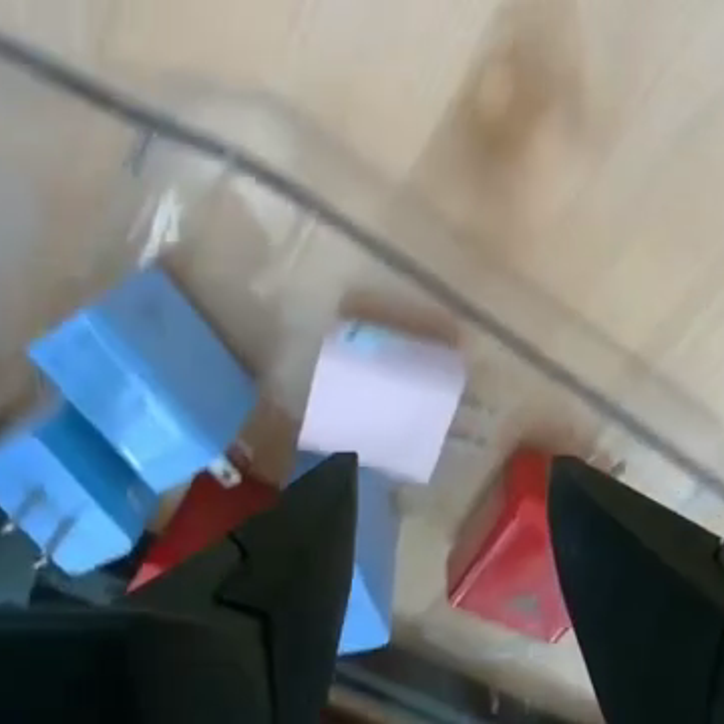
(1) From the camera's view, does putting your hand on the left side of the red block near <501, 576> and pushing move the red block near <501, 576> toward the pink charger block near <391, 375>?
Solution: no
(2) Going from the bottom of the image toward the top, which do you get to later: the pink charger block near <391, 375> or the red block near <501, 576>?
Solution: the pink charger block
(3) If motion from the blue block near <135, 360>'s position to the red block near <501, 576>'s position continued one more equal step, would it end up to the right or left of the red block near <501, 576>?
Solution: right
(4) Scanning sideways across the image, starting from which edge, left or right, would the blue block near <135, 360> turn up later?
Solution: right
